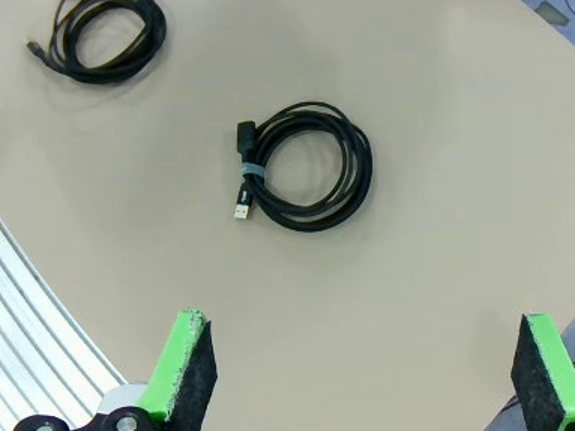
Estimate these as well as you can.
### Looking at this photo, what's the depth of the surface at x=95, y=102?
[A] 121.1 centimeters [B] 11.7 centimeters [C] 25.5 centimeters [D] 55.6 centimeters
D

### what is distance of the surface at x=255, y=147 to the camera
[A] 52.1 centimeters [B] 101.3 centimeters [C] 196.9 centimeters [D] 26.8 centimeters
A

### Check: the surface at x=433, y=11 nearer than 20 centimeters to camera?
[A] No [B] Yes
A

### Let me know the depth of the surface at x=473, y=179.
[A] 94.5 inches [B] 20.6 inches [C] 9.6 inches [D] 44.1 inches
B

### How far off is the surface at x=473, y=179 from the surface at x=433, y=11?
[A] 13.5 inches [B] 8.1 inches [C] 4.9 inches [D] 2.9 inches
B

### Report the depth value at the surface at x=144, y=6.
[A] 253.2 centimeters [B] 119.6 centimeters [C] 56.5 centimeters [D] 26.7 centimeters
C

